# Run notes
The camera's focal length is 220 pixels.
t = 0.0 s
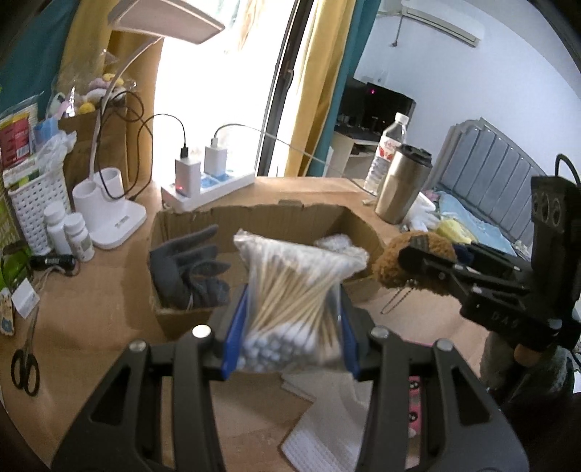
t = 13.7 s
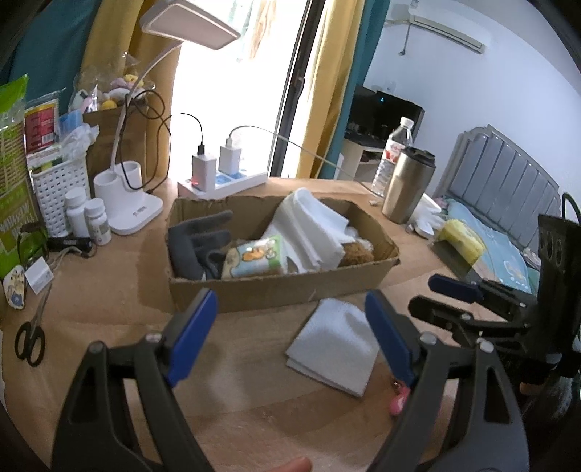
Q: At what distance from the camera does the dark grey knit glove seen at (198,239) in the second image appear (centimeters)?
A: 21.2 cm
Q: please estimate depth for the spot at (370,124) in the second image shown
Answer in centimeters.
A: 164.0 cm
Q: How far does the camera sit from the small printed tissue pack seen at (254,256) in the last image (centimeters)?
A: 21.2 cm
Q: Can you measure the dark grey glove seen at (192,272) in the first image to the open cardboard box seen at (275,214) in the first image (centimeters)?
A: 12.7 cm
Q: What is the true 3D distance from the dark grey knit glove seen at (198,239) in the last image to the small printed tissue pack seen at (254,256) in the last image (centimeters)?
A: 6.0 cm
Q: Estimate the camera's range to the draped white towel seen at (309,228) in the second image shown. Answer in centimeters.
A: 24.9 cm
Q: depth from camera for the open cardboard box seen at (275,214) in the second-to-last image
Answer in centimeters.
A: 27.5 cm
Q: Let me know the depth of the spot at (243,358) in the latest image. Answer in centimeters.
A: 17.9 cm
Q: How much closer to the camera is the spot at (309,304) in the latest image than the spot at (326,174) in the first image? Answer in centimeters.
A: 109.3 cm
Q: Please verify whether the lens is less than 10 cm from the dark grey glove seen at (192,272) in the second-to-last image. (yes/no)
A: no
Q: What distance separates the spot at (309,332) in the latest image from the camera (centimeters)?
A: 21.2 cm
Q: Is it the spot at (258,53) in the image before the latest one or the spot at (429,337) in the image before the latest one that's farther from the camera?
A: the spot at (258,53) in the image before the latest one
